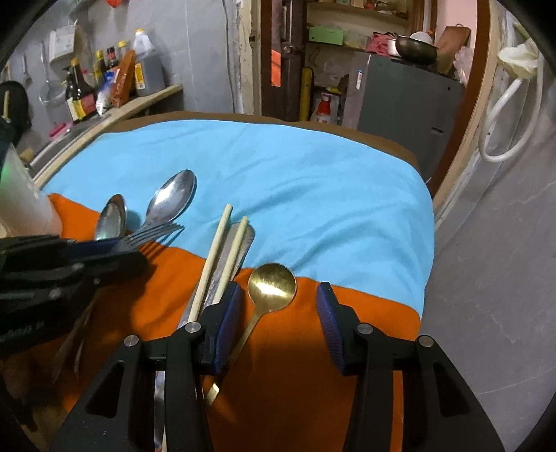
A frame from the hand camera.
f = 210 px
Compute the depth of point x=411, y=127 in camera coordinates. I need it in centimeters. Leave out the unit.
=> 73.8
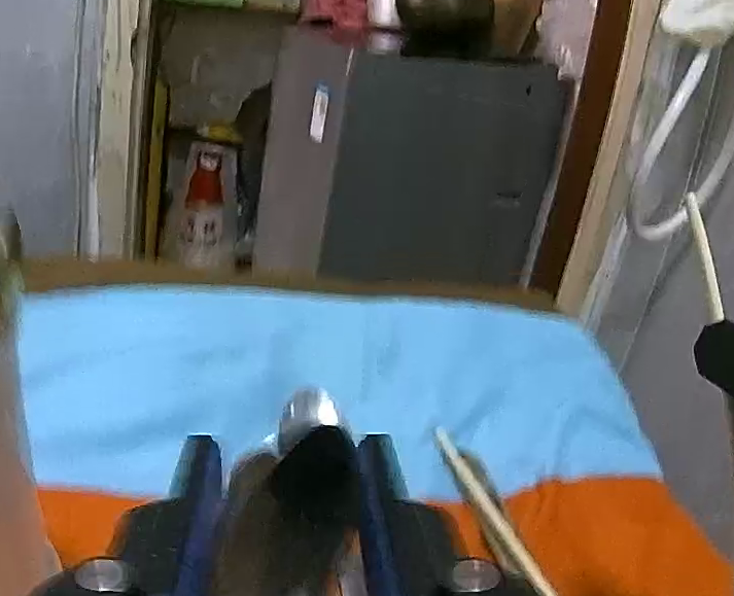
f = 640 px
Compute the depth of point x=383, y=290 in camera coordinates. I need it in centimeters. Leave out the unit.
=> 43.5
